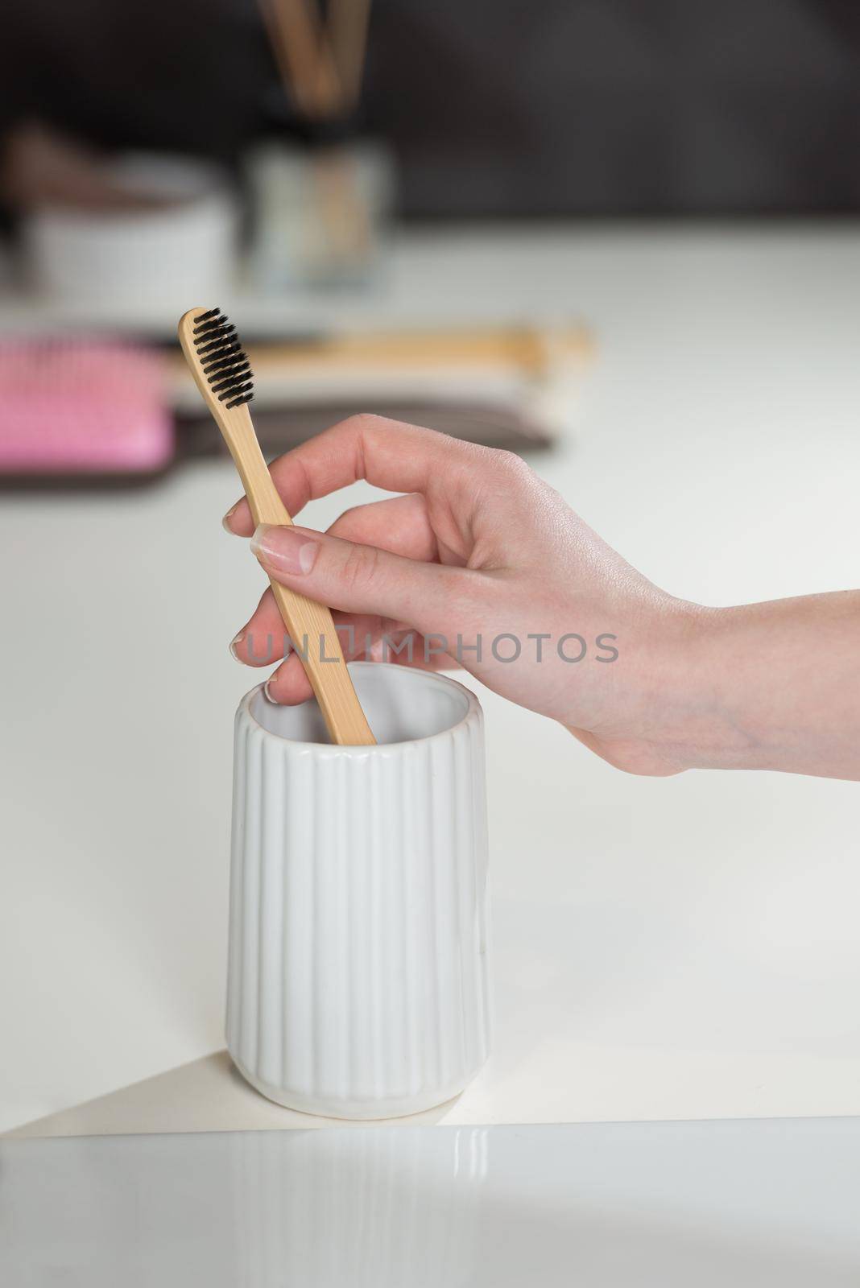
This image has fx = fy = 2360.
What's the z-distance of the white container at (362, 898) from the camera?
0.607 metres

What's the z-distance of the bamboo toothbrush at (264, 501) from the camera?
0.651 metres

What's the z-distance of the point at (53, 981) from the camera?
0.705 metres

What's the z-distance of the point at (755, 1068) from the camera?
0.666 metres

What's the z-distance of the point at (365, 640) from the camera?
0.769 metres

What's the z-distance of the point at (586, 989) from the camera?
0.702 metres

